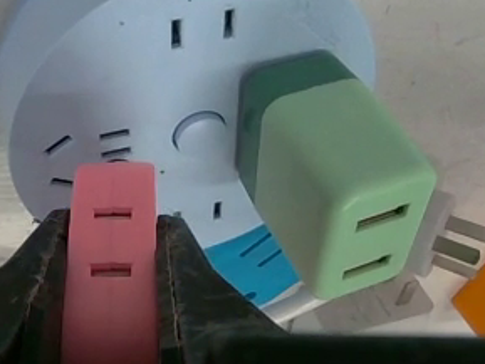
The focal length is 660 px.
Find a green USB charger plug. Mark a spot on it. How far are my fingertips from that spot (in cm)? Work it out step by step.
Where the fingertips would meet: pixel (121, 230), depth ≈ 14.9 cm
Green USB charger plug: pixel (338, 183), depth ≈ 13.6 cm
Forward = object depth - fingertip depth = 13.6 - 14.9 = -1.3 cm
Right of the fingertips ≈ 4.5 cm
Down from the fingertips ≈ -1.1 cm
Straight-line distance = sqrt(forward^2 + right^2 + down^2) = sqrt((-1.3)^2 + 4.5^2 + (-1.1)^2) = 4.8 cm
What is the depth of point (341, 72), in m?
0.157
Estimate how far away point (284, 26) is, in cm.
15.6
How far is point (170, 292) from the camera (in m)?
0.098
